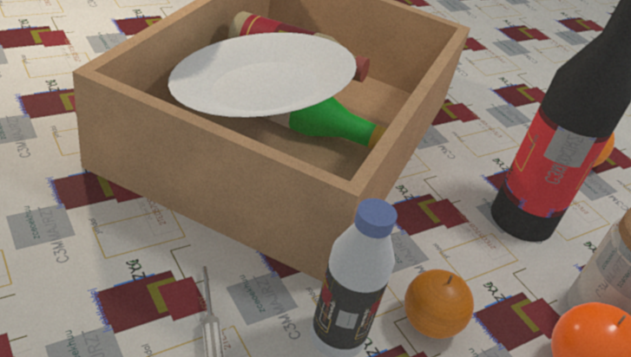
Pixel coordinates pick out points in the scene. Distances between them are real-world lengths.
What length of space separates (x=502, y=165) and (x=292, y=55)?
0.305m

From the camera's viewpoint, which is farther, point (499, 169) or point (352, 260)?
point (499, 169)

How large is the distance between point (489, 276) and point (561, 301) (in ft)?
0.251

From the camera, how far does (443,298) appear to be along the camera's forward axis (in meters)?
0.549

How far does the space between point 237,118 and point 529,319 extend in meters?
0.412

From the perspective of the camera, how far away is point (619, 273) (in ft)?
1.859

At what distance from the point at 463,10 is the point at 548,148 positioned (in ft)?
1.967

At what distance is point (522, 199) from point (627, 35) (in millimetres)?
200

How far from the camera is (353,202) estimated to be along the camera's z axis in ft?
1.767

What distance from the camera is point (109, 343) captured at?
0.524 meters

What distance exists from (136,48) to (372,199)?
33.0 centimetres

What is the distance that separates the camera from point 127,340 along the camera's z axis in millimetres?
529

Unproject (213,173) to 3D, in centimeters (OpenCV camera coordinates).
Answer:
(-9.6, -0.4, 59.4)

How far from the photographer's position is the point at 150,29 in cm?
68.3

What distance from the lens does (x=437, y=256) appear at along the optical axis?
666 millimetres

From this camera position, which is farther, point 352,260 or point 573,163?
point 573,163

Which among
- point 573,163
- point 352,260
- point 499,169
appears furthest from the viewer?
point 499,169

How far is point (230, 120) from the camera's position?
780 millimetres

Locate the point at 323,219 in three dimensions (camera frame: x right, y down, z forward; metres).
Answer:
(0.007, 0.037, 0.566)

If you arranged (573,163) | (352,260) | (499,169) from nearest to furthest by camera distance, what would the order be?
(352,260) → (573,163) → (499,169)

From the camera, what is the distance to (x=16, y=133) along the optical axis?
0.700 meters

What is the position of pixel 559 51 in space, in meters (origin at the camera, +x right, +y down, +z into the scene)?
(0.428, -0.223, 1.100)
